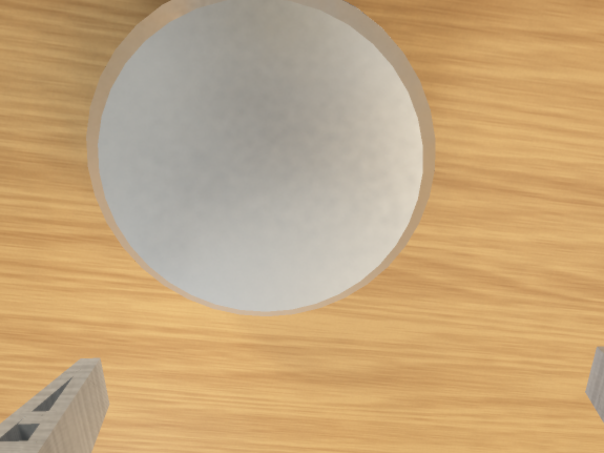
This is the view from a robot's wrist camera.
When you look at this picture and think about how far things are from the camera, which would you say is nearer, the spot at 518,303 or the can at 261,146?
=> Looks like the can at 261,146.
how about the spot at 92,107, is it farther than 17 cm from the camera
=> No
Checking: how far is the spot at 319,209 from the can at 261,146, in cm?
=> Around 2.1 cm.
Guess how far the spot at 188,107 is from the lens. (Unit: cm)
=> I'd estimate 12.1 cm.
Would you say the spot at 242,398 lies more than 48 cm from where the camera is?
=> No
